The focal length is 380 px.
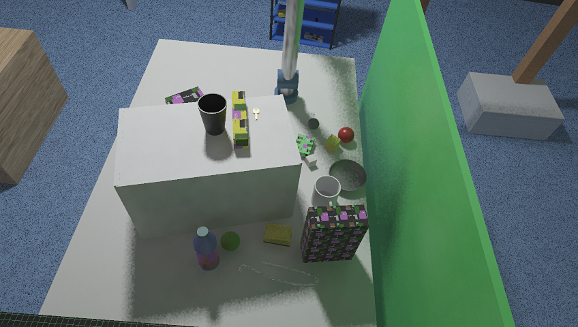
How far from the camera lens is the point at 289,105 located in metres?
1.61

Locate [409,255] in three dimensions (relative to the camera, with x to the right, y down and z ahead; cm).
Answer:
(36.4, 27.8, 113.1)

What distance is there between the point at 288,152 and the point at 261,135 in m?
0.10

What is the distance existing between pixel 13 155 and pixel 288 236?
183.2cm

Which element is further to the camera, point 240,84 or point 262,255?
point 240,84

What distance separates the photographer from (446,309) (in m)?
0.87

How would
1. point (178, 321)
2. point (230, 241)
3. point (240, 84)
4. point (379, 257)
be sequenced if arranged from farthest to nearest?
1. point (240, 84)
2. point (379, 257)
3. point (230, 241)
4. point (178, 321)

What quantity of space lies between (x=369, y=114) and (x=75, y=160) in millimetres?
1794

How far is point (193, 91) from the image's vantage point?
1.60 m

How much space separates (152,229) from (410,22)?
43.94 inches

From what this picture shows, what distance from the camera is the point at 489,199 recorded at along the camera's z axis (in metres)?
2.39

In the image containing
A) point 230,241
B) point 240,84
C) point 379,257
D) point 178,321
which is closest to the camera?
point 178,321

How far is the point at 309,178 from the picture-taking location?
139.3 centimetres

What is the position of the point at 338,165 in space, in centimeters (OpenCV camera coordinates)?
(18.7, 0.9, 141.9)

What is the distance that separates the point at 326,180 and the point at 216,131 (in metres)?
0.44

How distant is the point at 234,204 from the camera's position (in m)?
1.14

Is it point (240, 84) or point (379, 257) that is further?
point (240, 84)

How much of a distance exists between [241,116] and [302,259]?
0.49m

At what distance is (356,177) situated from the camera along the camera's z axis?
140.5cm

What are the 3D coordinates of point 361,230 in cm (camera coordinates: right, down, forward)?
(20.1, 18.6, 104.3)

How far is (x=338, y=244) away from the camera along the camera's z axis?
110.5cm

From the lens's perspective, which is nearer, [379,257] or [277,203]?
[277,203]

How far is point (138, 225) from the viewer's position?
112.6 cm
